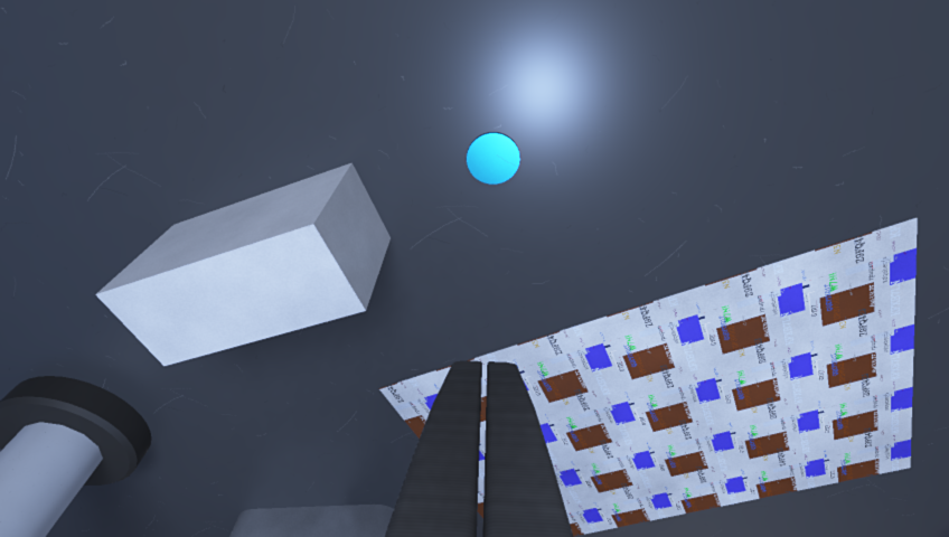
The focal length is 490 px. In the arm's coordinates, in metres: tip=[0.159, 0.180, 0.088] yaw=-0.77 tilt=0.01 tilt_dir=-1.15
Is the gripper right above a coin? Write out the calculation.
Coin: at (492, 158)
Spot straight below the gripper: (488, 161)
Gap right in the image: about 0.001 m
Gap up in the image: about 0.001 m
Image right, in the arm's axes = (cos(yaw), sin(yaw)) = (cos(-0.77), sin(-0.77)) = (0.718, -0.696)
Image up, in the arm's axes = (-sin(yaw), cos(yaw)) = (0.696, 0.718)
Move = gap right * image right + gap up * image up = 0.001 * (0.718, -0.696) + 0.001 * (0.696, 0.718) = (0.001, 0.000) m
Goal = tip + move = (0.159, 0.180) + (0.001, 0.000) = (0.160, 0.180) m
Length of the move = sqrt(0.001^2 + 0.000^2) = 0.001 m
Lined up (within 0.02 m)? 0.001 < 0.02, so yes
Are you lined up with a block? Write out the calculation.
Block: at (254, 269)
Spot straight below the gripper: (488, 161)
Gap right in the image: about -0.089 m
Gap up in the image: about -0.023 m
Image right, in the arm's axes = (cos(yaw), sin(yaw)) = (cos(-0.77), sin(-0.77)) = (0.718, -0.696)
Image up, in the arm's axes = (-sin(yaw), cos(yaw)) = (0.696, 0.718)
Move = gap right * image right + gap up * image up = -0.089 * (0.718, -0.696) + (-0.023) * (0.696, 0.718) = (-0.080, 0.045) m
Goal = tip + move = (0.159, 0.180) + (-0.080, 0.045) = (0.079, 0.225) m
Length of the move = sqrt((-0.080)^2 + 0.045^2) = 0.092 m
Lined up (within 0.02 m)? 0.092 >= 0.02, so no
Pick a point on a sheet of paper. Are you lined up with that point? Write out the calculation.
Sheet of paper: at (722, 387)
Spot straight below the gripper: (488, 161)
Gap right in the image: about 0.146 m
Gap up in the image: about -0.142 m
Image right, in the arm's axes = (cos(yaw), sin(yaw)) = (cos(-0.77), sin(-0.77)) = (0.718, -0.696)
Image up, in the arm's axes = (-sin(yaw), cos(yaw)) = (0.696, 0.718)
Move = gap right * image right + gap up * image up = 0.146 * (0.718, -0.696) + (-0.142) * (0.696, 0.718) = (0.006, -0.204) m
Goal = tip + move = (0.159, 0.180) + (0.006, -0.204) = (0.165, -0.024) m
Length of the move = sqrt(0.006^2 + (-0.204)^2) = 0.204 m
Lined up (within 0.02 m)? 0.204 >= 0.02, so no
